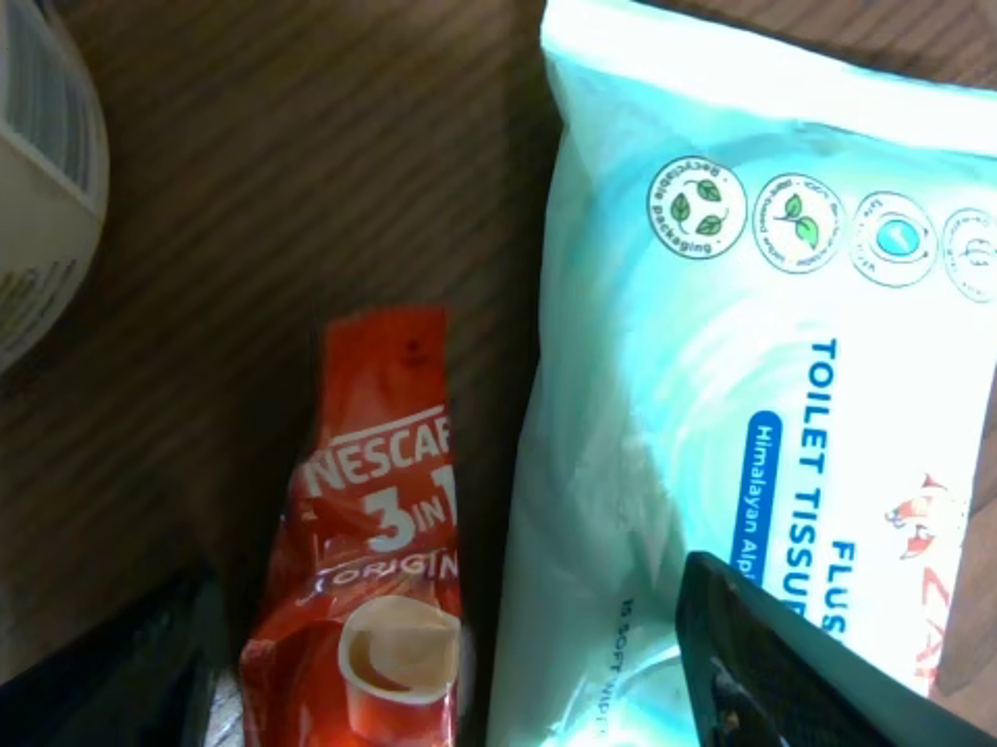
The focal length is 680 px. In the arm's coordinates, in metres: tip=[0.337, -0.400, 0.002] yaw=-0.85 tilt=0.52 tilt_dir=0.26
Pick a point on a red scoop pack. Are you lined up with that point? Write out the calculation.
Red scoop pack: at (352, 652)
Spot straight below the gripper: (434, 617)
Offset right in the image: about -0.014 m
Offset up in the image: about 0.003 m
Image right, in the arm's axes = (cos(yaw), sin(yaw)) = (cos(-0.85), sin(-0.85)) = (0.660, -0.751)
Image up, in the arm's axes = (-sin(yaw), cos(yaw)) = (0.751, 0.660)
Move = offset right * image right + offset up * image up = -0.014 * (0.660, -0.751) + 0.003 * (0.751, 0.660) = (-0.007, 0.012) m
New position = tip + move = (0.337, -0.400) + (-0.007, 0.012) = (0.330, -0.388) m
Distance to move = sqrt((-0.007)^2 + 0.012^2) = 0.014 m
Lined up (within 0.02 m)? 0.014 < 0.02, so yes
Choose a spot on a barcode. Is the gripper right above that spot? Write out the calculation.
Barcode: at (48, 106)
Spot straight below the gripper: (434, 617)
Offset right in the image: about -0.045 m
Offset up in the image: about 0.059 m
Image right, in the arm's axes = (cos(yaw), sin(yaw)) = (cos(-0.85), sin(-0.85)) = (0.660, -0.751)
Image up, in the arm's axes = (-sin(yaw), cos(yaw)) = (0.751, 0.660)
Move = offset right * image right + offset up * image up = -0.045 * (0.660, -0.751) + 0.059 * (0.751, 0.660) = (0.015, 0.073) m
New position = tip + move = (0.337, -0.400) + (0.015, 0.073) = (0.352, -0.327) m
Distance to move = sqrt(0.015^2 + 0.073^2) = 0.075 m
Lined up (within 0.02 m)? 0.075 >= 0.02, so no
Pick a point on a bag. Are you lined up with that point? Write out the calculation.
Bag: at (790, 185)
Spot straight below the gripper: (434, 617)
Offset right in the image: about 0.046 m
Offset up in the image: about 0.062 m
Image right, in the arm's axes = (cos(yaw), sin(yaw)) = (cos(-0.85), sin(-0.85)) = (0.660, -0.751)
Image up, in the arm's axes = (-sin(yaw), cos(yaw)) = (0.751, 0.660)
Move = offset right * image right + offset up * image up = 0.046 * (0.660, -0.751) + 0.062 * (0.751, 0.660) = (0.077, 0.006) m
New position = tip + move = (0.337, -0.400) + (0.077, 0.006) = (0.414, -0.394) m
Distance to move = sqrt(0.077^2 + 0.006^2) = 0.077 m
Lined up (within 0.02 m)? 0.077 >= 0.02, so no
